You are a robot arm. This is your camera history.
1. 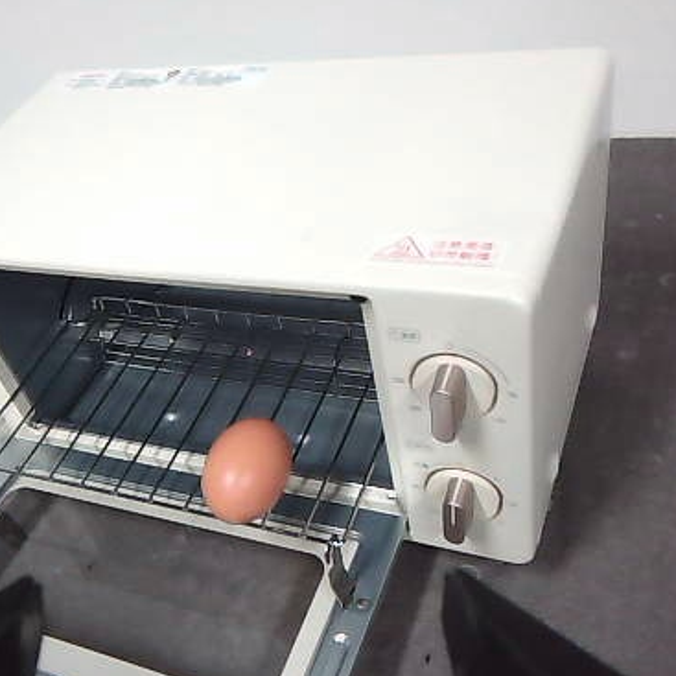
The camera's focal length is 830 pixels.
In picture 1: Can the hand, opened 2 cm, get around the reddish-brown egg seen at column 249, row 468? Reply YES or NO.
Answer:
NO.
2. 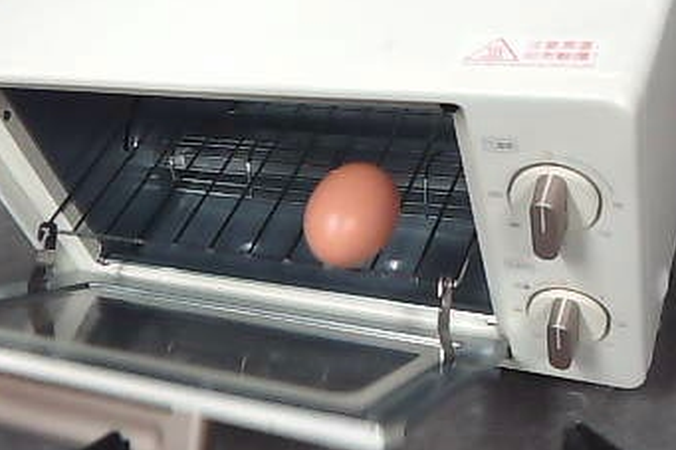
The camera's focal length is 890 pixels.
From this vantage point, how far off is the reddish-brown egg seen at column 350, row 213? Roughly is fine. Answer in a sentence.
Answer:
The estimated depth of the reddish-brown egg seen at column 350, row 213 from the camera is 42 cm.
